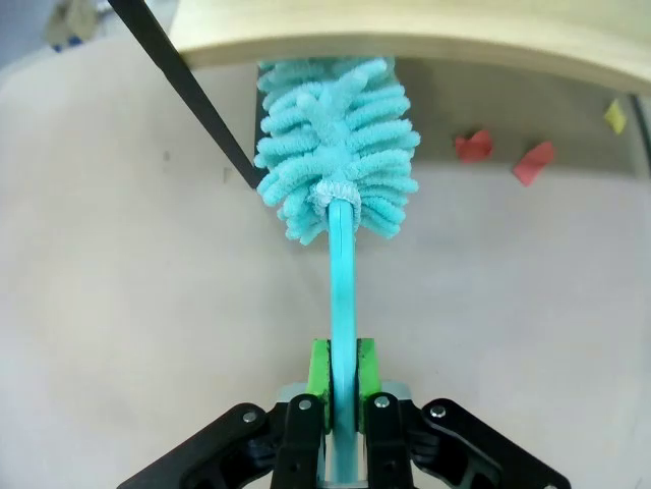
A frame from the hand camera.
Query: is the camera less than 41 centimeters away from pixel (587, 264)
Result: Yes
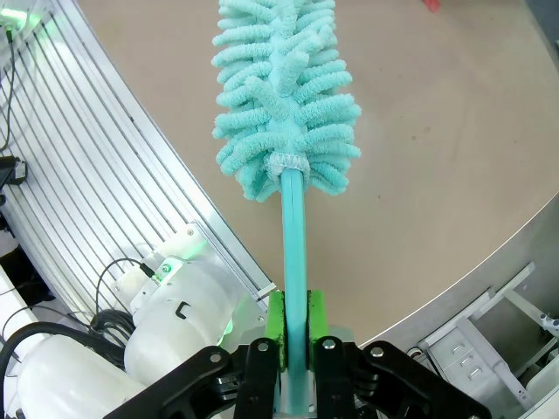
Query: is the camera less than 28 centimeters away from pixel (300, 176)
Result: Yes
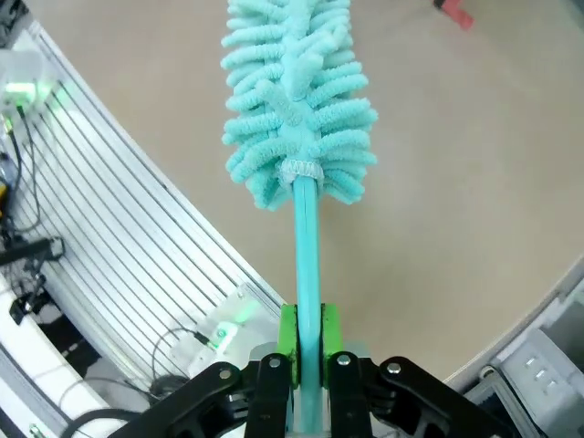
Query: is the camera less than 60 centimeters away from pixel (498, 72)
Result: Yes
